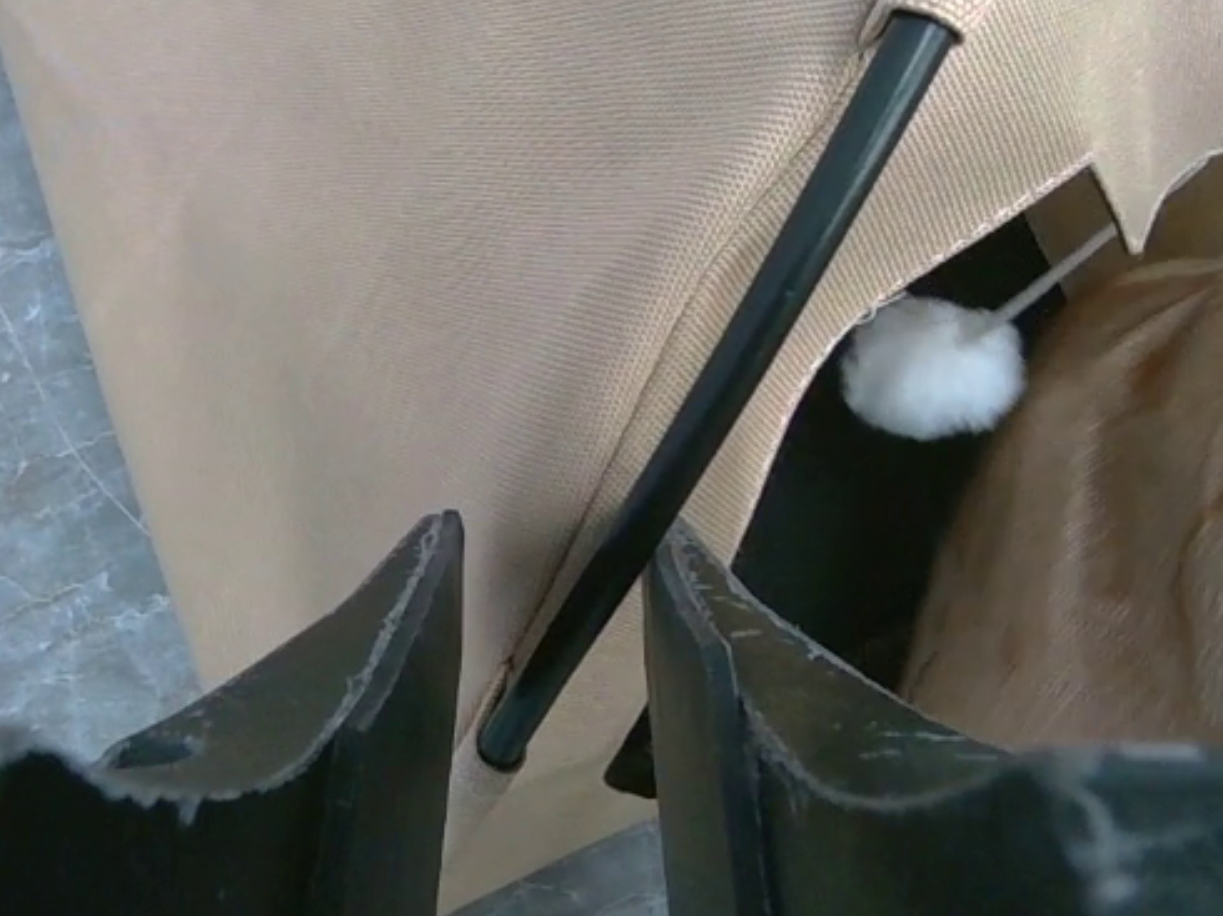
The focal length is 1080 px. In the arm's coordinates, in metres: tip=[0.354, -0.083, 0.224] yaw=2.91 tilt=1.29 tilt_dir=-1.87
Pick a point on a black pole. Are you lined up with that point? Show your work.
Black pole: at (740, 340)
Where the gripper would land, going straight down: (553, 539)
Gap right in the picture: about 0.013 m
Gap up in the picture: about 0.012 m
Picture right, in the arm's axes = (cos(yaw), sin(yaw)) = (cos(2.91), sin(2.91)) = (-0.973, 0.230)
Picture up, in the arm's axes = (-sin(yaw), cos(yaw)) = (-0.230, -0.973)
Move = gap right * picture right + gap up * picture up = 0.013 * (-0.973, 0.230) + 0.012 * (-0.230, -0.973) = (-0.015, -0.009) m
Goal = tip + move = (0.354, -0.083) + (-0.015, -0.009) = (0.339, -0.092) m
Length of the move = sqrt((-0.015)^2 + (-0.009)^2) = 0.017 m
Lined up (within 0.02 m)? 0.017 < 0.02, so yes
